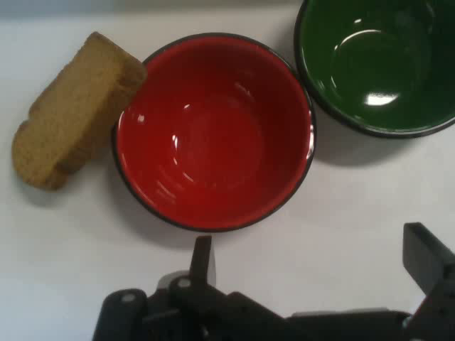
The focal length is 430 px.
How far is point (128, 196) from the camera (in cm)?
37.9
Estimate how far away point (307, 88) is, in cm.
33.2
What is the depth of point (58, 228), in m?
0.38
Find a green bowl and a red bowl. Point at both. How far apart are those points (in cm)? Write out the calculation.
Green bowl: at (377, 64), depth ≈ 38.5 cm
Red bowl: at (213, 131), depth ≈ 37.8 cm
Gap in the image plane ≈ 15.7 cm
Depth gap = 38.5 - 37.8 = 0.7 cm
Straight-line distance = √(gap in the image plane² + depth gap²) = √(15.7² + 0.7²) = 15.7 cm
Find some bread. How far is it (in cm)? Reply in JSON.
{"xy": [70, 121], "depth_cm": 33.7}
